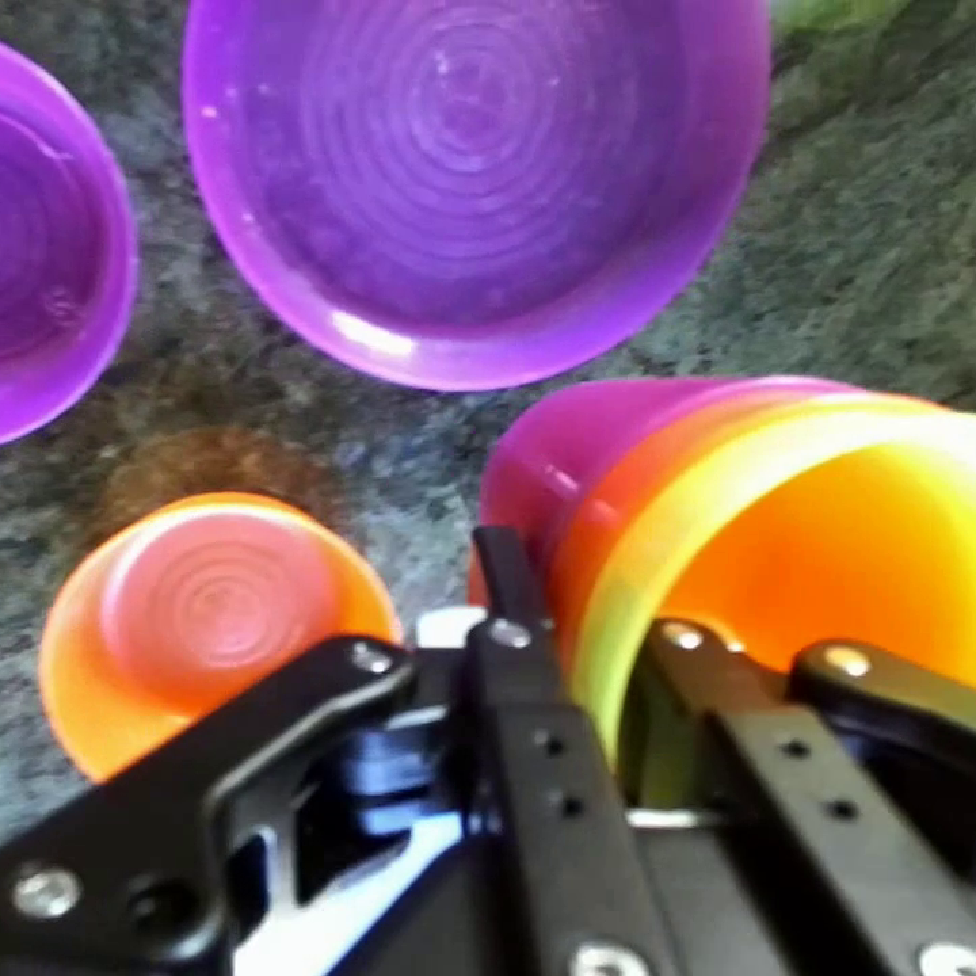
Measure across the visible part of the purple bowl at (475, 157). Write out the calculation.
True size: about 17.6 cm
Edges: (202, 195), (739, 195)
Size in pixels = 739 - 202 = 537 px
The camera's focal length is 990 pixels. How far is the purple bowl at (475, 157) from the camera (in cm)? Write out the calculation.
Depth = focal length * true size / size in pixels = 990 * 17.6 / 537 = 32.4 cm
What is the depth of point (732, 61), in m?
0.323
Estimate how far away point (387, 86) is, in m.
0.323
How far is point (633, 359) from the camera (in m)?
0.367
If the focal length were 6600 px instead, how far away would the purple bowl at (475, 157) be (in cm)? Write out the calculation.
Depth = focal length * true size / size in pixels = 6600 * 17.6 / 537 = 216.3 cm
